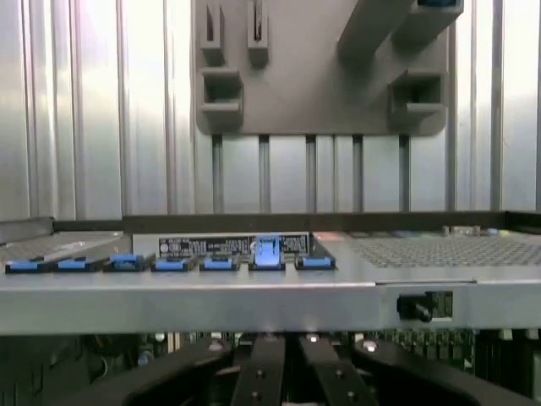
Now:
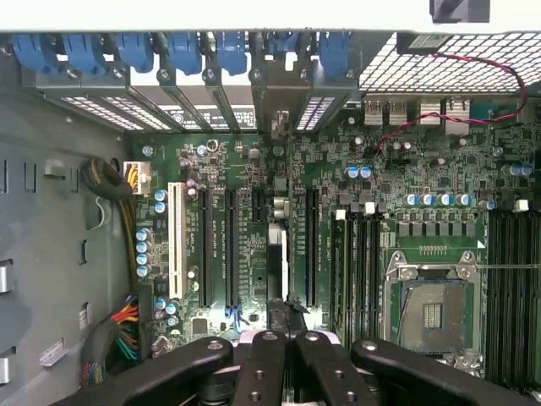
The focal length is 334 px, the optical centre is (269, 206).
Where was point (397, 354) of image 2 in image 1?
on the gripper
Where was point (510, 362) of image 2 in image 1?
out of view
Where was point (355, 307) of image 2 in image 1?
out of view
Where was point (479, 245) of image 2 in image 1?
[466, 364]
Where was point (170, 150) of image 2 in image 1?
hidden
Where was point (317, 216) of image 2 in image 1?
hidden
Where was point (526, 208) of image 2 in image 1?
[510, 337]
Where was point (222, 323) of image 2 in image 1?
out of view
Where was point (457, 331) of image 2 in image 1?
out of view
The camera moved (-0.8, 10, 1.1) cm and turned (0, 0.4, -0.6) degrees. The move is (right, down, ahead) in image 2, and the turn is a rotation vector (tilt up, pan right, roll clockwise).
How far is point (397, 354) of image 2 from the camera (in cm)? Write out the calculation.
In image 1: it moves with the camera, so can't triangulate
Depth ≈ 9.6 cm
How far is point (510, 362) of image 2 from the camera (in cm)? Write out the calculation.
In image 1: out of view, so can't triangulate
Depth ≈ 25.9 cm
